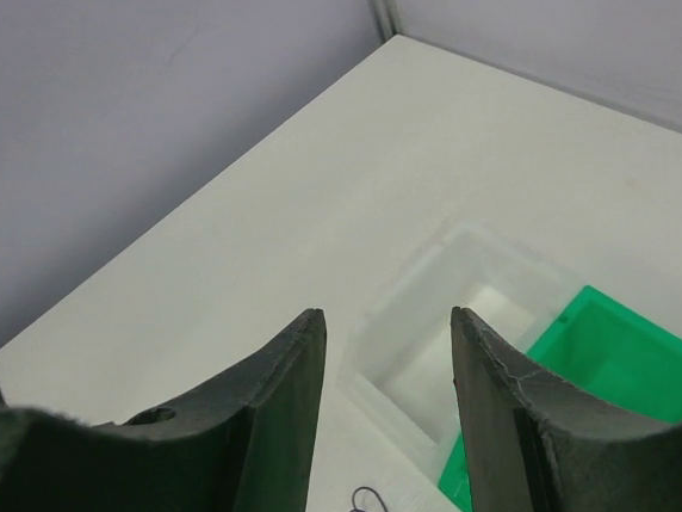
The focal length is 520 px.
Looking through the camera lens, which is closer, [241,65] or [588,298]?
[588,298]

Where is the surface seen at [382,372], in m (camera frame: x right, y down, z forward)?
(0.038, 0.105, 0.462)

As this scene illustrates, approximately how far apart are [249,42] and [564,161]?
0.438 metres

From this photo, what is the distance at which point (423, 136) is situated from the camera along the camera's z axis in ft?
2.088

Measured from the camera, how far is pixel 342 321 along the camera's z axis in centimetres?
51.5

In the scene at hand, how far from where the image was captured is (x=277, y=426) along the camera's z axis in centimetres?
8.7

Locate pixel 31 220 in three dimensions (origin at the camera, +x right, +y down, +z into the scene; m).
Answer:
(-0.363, -0.042, 0.644)

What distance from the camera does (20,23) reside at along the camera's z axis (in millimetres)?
545

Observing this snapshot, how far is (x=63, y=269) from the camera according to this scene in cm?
69.7

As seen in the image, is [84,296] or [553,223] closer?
[553,223]

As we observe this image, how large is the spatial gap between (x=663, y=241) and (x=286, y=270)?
0.381 metres

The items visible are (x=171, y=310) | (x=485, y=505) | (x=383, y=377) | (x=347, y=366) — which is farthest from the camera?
(x=171, y=310)

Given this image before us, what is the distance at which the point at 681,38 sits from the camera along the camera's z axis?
47.0 cm

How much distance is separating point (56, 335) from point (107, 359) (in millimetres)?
94

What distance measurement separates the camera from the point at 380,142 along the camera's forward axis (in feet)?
2.151

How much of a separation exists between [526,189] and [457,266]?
14.9 centimetres

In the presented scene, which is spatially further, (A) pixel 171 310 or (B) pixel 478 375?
(A) pixel 171 310

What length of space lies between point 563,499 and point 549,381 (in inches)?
1.43

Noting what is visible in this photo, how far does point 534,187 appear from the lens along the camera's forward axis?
1.755 ft

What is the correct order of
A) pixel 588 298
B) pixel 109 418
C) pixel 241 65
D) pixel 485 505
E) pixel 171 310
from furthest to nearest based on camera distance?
pixel 241 65 > pixel 171 310 > pixel 109 418 > pixel 588 298 > pixel 485 505

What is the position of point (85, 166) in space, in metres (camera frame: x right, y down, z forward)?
(-0.306, -0.108, 0.652)

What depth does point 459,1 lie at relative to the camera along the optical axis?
0.667 metres

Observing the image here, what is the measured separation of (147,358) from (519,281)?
0.394m
